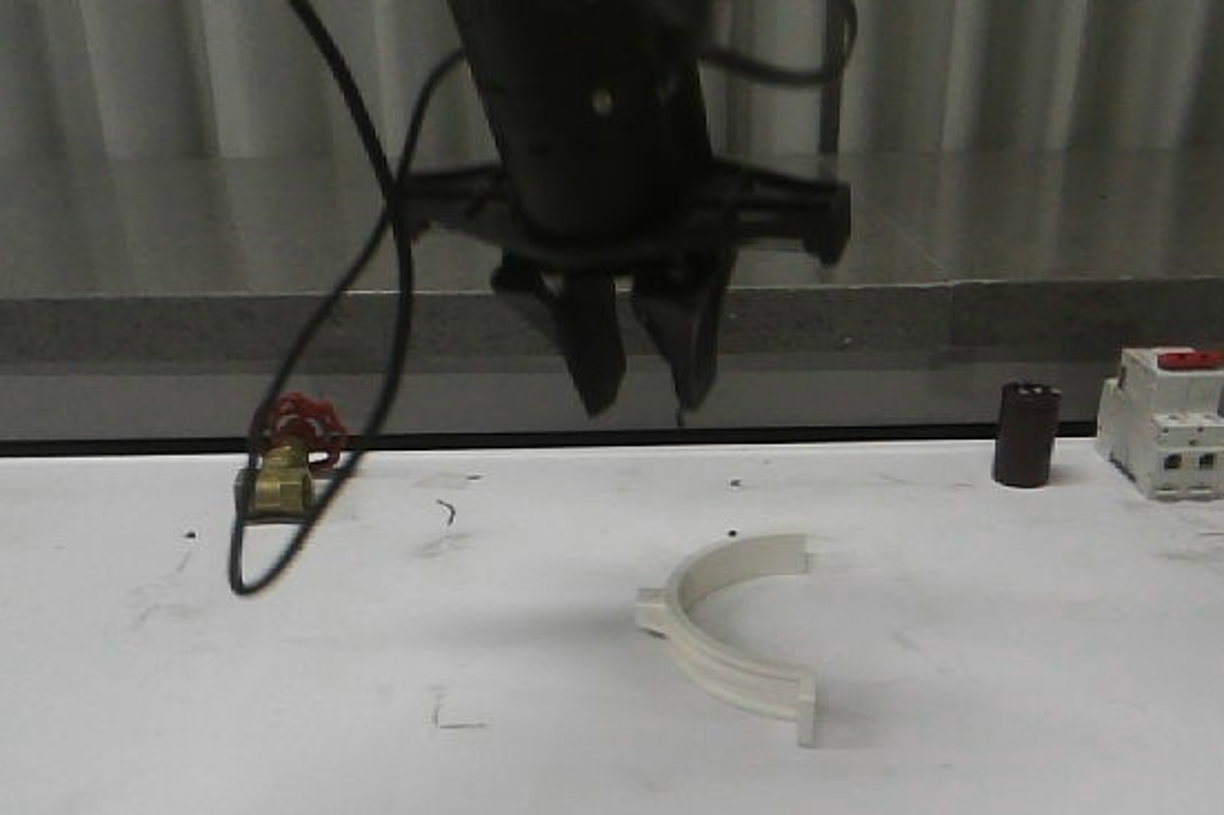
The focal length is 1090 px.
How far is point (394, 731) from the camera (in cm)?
40.2
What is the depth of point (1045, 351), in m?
0.635
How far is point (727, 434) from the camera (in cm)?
66.7
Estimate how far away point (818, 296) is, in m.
0.618
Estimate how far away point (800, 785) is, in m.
0.371
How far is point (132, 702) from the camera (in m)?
0.422
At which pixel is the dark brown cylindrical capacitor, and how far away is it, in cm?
(1029, 411), 57.6 cm
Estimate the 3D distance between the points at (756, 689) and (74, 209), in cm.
122.8
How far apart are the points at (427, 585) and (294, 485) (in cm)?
10.9
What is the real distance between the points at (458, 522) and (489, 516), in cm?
1.8
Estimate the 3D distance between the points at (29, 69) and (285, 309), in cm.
86.7
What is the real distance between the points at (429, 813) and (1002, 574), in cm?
28.6
